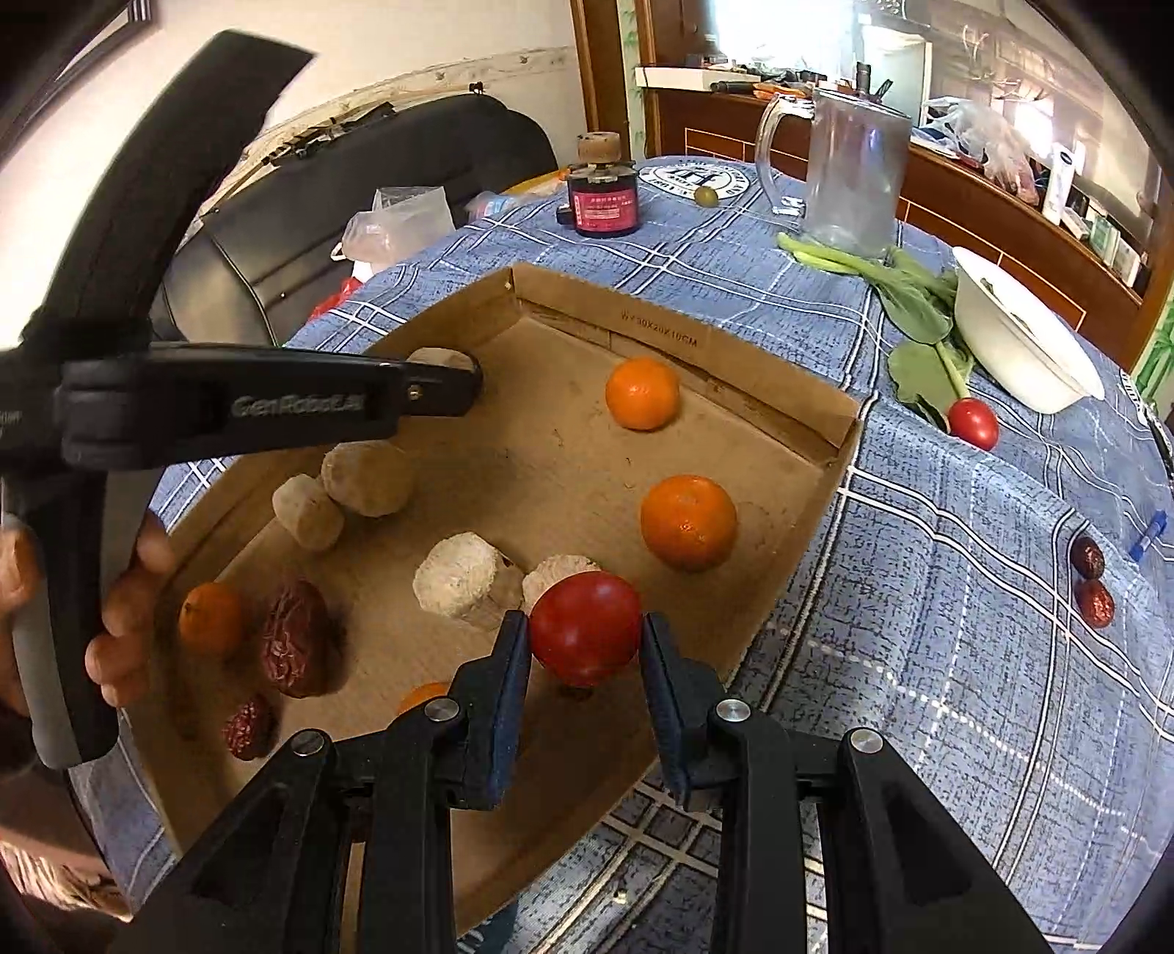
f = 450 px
Checking the red tomato seen at <585, 624> against the cardboard box seen at <793, 505>, the farther from the camera turns out to be the cardboard box.
The z-distance from the camera to the blue tablecloth seen at <954, 587> is 13.8 centimeters.
The width of the red tomato seen at <585, 624> is 3.1 centimeters.
